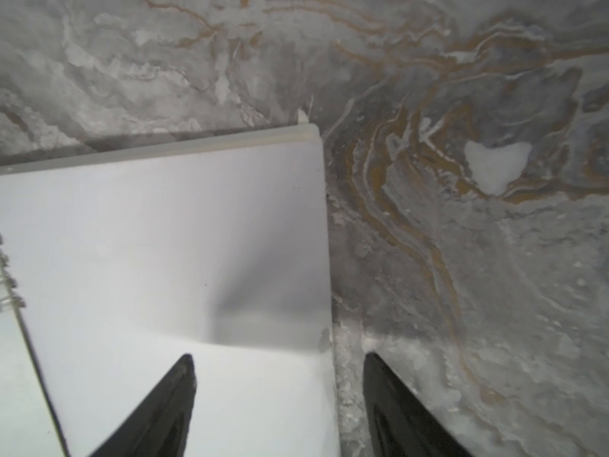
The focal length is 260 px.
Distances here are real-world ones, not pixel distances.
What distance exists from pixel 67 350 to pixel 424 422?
0.509 ft

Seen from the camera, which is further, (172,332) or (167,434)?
(172,332)

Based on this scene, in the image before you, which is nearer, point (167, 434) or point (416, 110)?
point (167, 434)

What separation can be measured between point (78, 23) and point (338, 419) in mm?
190

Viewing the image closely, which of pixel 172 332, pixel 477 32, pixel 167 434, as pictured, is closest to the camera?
pixel 167 434

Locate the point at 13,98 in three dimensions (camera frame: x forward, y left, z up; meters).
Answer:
(0.094, 0.121, 0.050)

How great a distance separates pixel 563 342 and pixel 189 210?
15.9cm

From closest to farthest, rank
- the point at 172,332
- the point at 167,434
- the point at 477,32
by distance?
the point at 167,434 < the point at 477,32 < the point at 172,332

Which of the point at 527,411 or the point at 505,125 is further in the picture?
the point at 527,411

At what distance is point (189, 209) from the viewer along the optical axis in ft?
0.338

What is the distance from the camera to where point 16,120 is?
9.6 cm

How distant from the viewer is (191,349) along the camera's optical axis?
0.383ft

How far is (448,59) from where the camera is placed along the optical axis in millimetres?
93

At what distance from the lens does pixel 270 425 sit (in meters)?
0.125

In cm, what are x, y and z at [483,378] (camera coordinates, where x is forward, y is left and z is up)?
(11.6, -7.5, -5.9)

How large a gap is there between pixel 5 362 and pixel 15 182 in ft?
0.293

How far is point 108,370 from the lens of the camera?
119 mm

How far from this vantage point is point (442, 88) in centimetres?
9.5

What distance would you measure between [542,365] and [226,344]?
13.3 cm

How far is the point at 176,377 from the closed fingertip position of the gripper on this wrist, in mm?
37

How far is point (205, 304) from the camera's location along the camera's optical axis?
0.368ft

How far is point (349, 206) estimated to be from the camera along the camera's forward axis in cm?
10.3

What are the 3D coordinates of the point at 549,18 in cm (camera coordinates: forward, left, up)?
(9.0, -7.9, 6.4)

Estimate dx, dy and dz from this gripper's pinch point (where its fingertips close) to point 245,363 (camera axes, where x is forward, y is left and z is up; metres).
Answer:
(0.023, 0.020, -0.010)

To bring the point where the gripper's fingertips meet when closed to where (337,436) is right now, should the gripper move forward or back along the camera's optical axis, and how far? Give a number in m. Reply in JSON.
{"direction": "forward", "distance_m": 0.029}

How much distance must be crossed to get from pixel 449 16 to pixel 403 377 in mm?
130

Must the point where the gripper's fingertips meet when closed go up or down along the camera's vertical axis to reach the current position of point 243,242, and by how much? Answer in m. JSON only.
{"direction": "up", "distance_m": 0.044}
